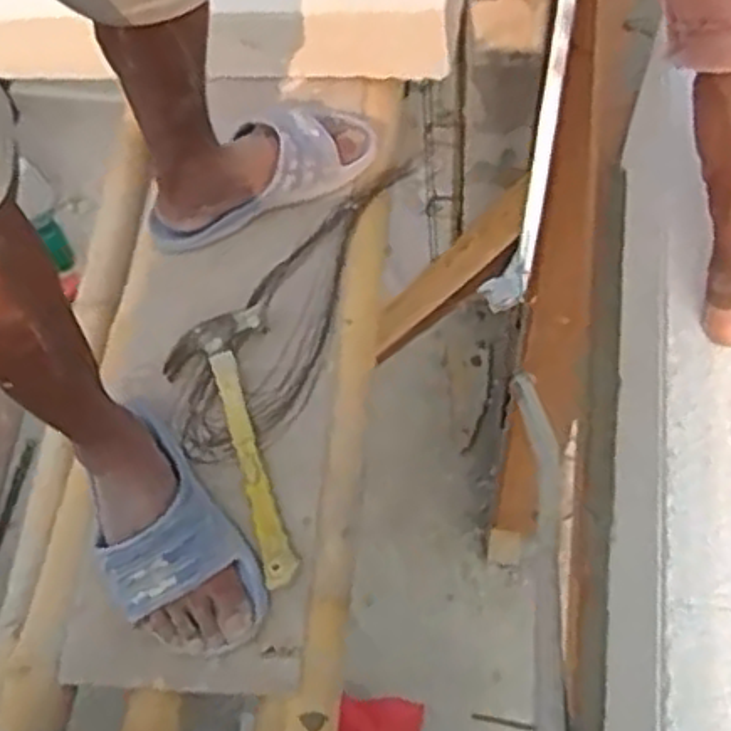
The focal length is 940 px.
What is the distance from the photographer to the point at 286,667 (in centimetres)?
79.3

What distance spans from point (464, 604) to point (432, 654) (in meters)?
0.15

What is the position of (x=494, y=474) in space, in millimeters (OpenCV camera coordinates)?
(351, 297, 2563)

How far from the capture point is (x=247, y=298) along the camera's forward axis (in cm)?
100.1

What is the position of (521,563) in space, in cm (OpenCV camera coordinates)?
(40.1, 51.0, 242.3)

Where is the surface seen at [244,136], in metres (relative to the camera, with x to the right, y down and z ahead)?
(-0.130, -0.246, 1.017)

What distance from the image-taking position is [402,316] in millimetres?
1487

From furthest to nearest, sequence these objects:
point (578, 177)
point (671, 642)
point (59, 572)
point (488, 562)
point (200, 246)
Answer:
point (488, 562), point (578, 177), point (200, 246), point (59, 572), point (671, 642)

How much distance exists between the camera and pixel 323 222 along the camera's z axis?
3.275ft

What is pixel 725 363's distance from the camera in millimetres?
392

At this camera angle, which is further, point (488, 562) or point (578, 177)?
point (488, 562)

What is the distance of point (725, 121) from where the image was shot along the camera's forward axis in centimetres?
33.6

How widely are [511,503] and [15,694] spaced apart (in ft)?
5.66

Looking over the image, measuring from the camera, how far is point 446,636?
247.3 centimetres

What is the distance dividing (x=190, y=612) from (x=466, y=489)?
1.86 m

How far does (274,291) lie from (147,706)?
42.0 cm

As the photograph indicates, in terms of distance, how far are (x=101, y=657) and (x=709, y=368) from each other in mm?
617

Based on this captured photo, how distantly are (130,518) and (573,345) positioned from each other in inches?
35.22

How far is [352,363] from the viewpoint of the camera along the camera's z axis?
3.116 feet

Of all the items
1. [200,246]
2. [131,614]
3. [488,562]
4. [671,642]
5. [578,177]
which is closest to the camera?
[671,642]

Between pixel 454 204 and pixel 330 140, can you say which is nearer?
pixel 330 140

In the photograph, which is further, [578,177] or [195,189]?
[578,177]

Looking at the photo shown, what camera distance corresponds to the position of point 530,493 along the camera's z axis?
233.3 cm
